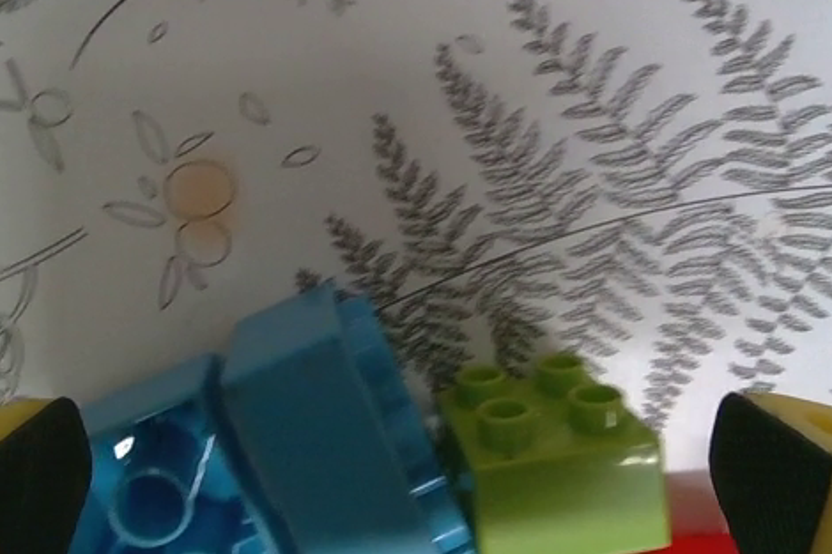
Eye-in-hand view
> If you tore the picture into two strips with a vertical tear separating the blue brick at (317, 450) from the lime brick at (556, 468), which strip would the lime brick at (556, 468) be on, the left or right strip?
Right
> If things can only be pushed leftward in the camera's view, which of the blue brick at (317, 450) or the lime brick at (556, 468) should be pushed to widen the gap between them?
The blue brick
